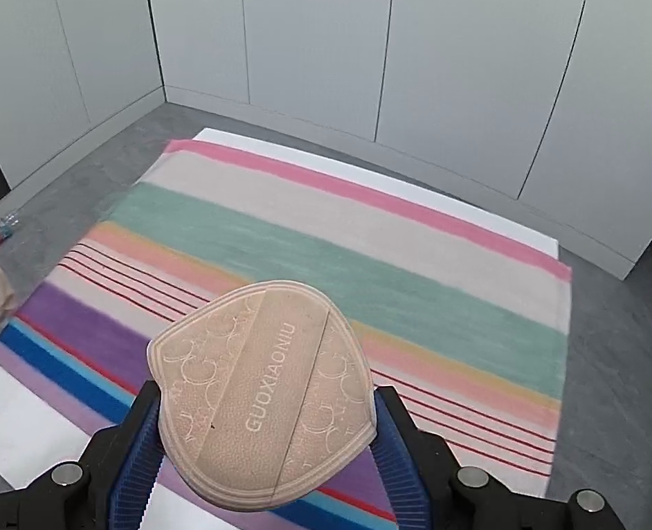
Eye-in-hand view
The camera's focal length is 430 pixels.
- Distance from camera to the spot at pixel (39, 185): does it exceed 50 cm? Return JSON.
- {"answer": true}
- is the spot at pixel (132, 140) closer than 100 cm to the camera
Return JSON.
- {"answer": false}
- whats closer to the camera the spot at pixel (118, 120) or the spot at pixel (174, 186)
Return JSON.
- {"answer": "spot at pixel (174, 186)"}
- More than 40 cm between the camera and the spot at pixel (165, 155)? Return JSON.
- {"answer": true}
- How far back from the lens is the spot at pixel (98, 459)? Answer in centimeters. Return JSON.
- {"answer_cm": 7.7}
